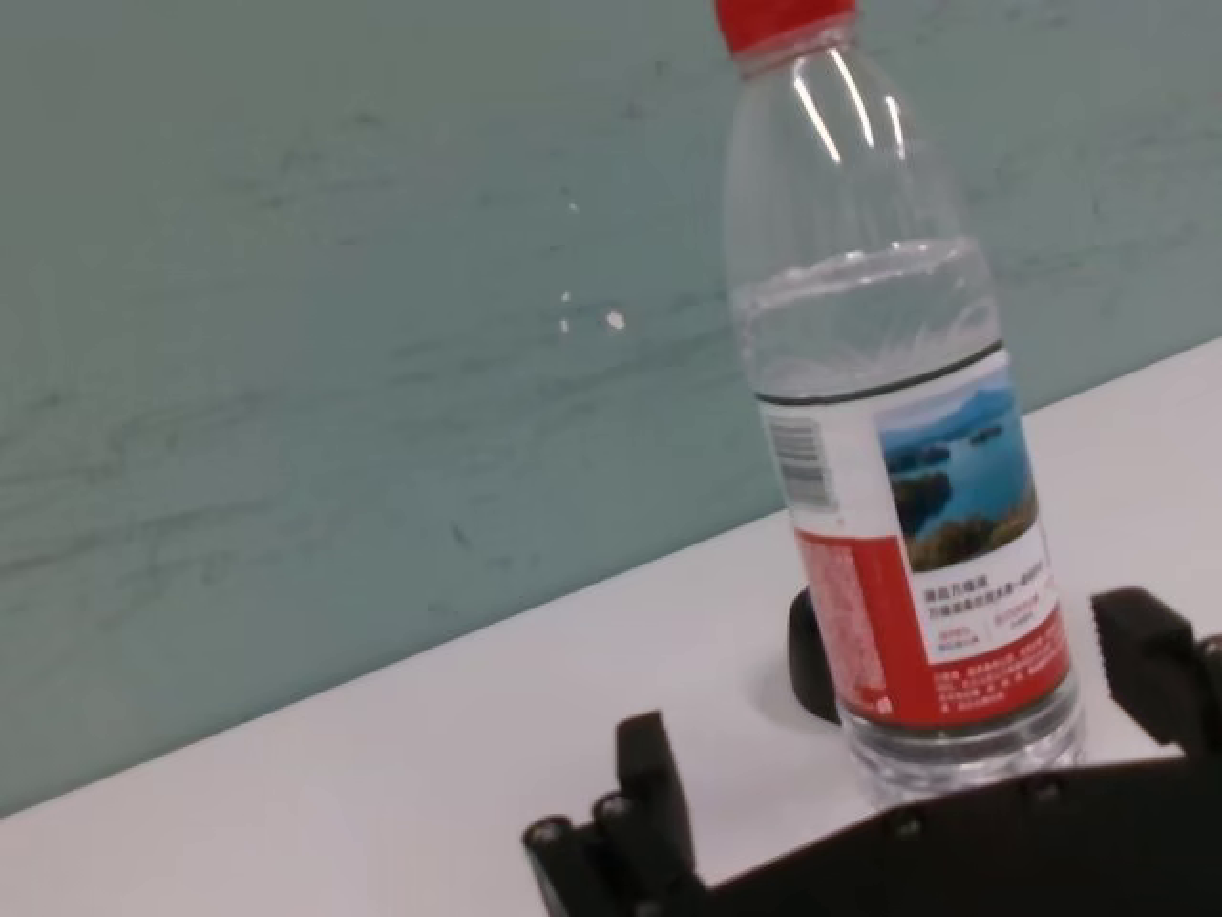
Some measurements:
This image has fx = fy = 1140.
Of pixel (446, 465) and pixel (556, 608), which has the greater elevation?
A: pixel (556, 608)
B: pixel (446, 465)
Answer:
B: pixel (446, 465)
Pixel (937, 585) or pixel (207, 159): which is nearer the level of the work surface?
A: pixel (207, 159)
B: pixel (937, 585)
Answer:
B: pixel (937, 585)
